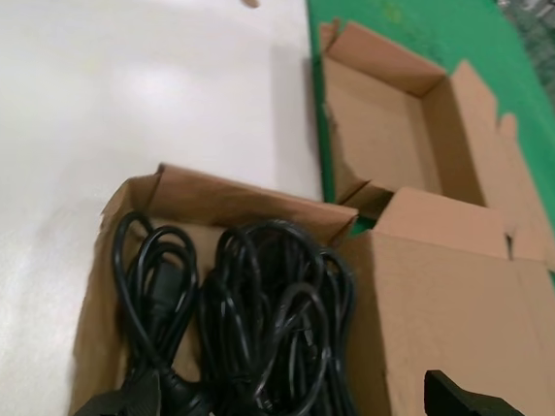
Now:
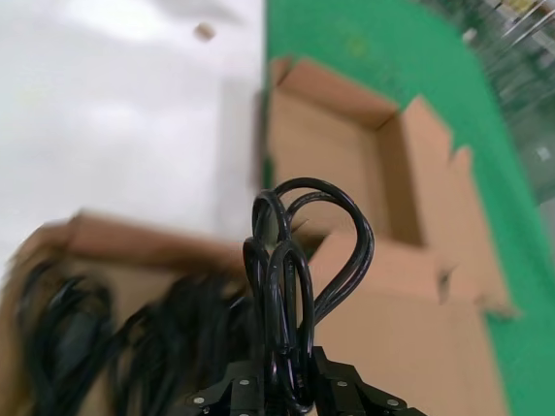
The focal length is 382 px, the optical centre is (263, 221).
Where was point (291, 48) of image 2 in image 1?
[333, 16]
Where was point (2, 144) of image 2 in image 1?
[72, 108]
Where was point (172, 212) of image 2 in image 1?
[236, 174]
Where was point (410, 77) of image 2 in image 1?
[450, 44]
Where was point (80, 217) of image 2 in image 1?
[161, 172]
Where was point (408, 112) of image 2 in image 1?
[455, 77]
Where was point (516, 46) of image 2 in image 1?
[541, 18]
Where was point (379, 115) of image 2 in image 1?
[427, 80]
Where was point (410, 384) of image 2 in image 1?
[486, 338]
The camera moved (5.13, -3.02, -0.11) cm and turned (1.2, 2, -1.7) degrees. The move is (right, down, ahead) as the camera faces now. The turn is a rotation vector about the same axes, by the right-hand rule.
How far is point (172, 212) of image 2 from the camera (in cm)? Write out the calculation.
In image 1: (236, 174)
Lens distortion: small
Without the rotation = (236, 174) rotated by (-1.2, -2, 1.7) degrees = (224, 181)
Disparity in x = 224 − 172 = 52 px
Pixels from centre = 224 − 263 = -39 px
Depth = (focal length × move right − pixels from centre × move ahead) ÷ disparity = (382 × 5.13 − (-39) × (-0.11)) ÷ 52 = (1959.66 − 4.29) ÷ 52 = 1955.37 ÷ 52 = 37.6 cm
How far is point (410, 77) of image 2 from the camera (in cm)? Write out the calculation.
In image 1: (450, 44)
Lens distortion: small
Without the rotation = (450, 44) rotated by (-1.2, -2, 1.7) degrees = (437, 62)
Disparity in x = 437 − 410 = 27 px
Pixels from centre = 437 − 263 = 174 px
Depth = (focal length × move right − pixels from centre × move ahead) ÷ disparity = (382 × 5.13 − 174 × (-0.11)) ÷ 27 = (1959.66 − (-19.14)) ÷ 27 = 1978.8 ÷ 27 = 73.3 cm
